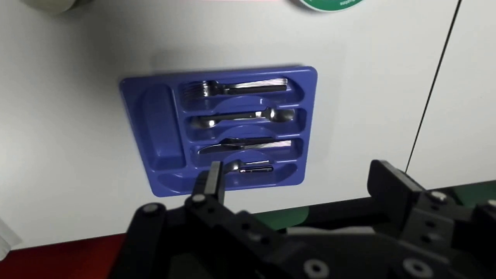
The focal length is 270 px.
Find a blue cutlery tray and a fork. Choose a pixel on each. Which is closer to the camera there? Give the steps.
Blue cutlery tray: pixel (171, 140), depth ≈ 55.5 cm
Fork: pixel (207, 88), depth ≈ 49.9 cm
Depths: 49.9 < 55.5
Answer: fork
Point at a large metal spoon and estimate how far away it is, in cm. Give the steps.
Location: (278, 115)
Edges: (191, 121), (295, 113)
Size in pixels = √((295 − 191)² + (121 − 113)²) = 104 px
Physical size ≈ 20.9 cm
Depth = focal length × physical size ÷ size in pixels = 270 × 20.9 ÷ 104 = 54.3 cm
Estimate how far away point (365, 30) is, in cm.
47.1
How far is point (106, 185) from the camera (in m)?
0.63
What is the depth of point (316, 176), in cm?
66.3
